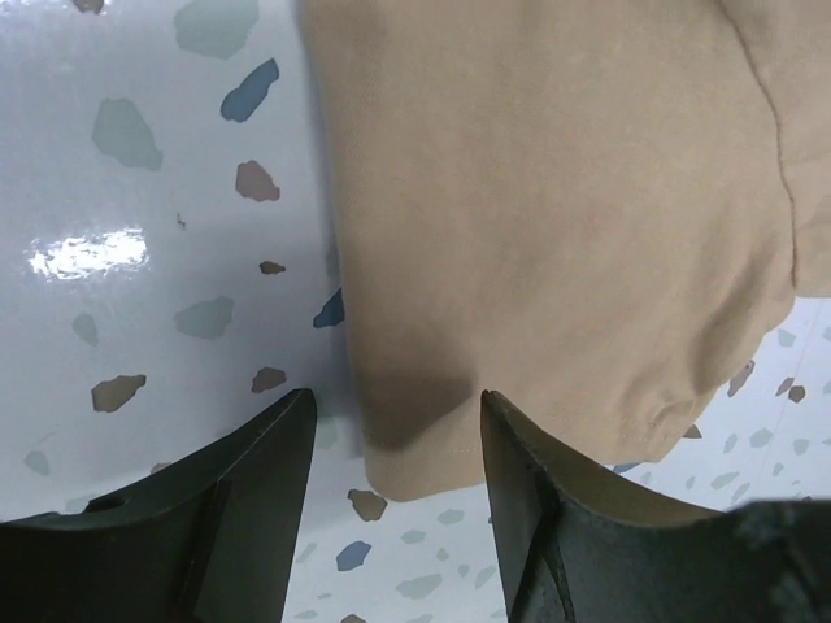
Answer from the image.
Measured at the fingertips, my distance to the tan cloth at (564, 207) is 7.5 cm.
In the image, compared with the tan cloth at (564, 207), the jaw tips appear lower.
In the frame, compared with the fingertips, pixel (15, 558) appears lower.
